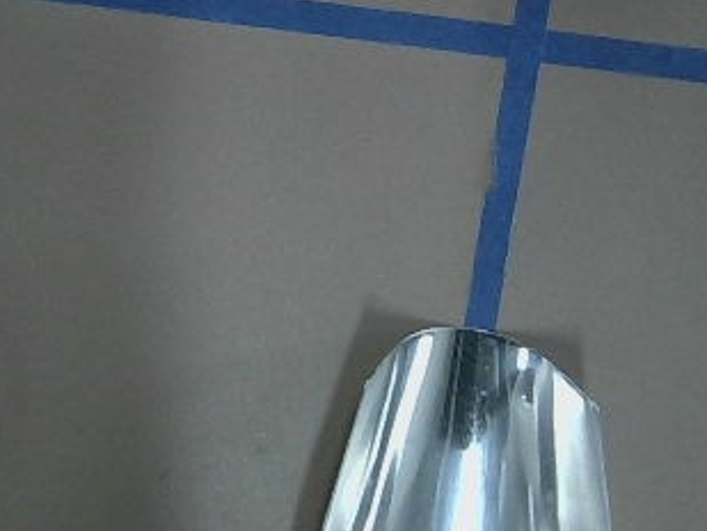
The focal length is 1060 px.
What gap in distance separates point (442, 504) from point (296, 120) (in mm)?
124

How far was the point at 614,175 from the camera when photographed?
1.100 ft

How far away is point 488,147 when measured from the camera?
33.1 centimetres

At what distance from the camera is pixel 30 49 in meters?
0.315

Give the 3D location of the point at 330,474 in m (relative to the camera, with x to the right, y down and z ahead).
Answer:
(-0.008, 0.067, 0.346)

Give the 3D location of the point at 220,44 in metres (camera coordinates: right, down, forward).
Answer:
(-0.040, -0.068, 0.319)

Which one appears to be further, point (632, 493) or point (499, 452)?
point (632, 493)

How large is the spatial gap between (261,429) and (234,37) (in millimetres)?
124

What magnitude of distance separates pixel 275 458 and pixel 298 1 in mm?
145

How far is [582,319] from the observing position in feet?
1.126

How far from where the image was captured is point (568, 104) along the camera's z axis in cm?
33.0

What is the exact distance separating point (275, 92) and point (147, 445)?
12.0cm

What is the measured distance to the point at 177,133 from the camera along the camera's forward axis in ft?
1.059

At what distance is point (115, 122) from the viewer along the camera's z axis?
32.1 cm

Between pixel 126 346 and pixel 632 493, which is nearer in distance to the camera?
pixel 126 346

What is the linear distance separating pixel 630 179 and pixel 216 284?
0.433ft

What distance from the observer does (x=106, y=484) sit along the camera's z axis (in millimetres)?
341

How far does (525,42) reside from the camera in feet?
1.070

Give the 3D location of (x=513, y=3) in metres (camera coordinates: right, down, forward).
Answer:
(0.048, -0.079, 0.323)

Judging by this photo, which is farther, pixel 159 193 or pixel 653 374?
pixel 653 374

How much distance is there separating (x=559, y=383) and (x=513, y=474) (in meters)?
0.031
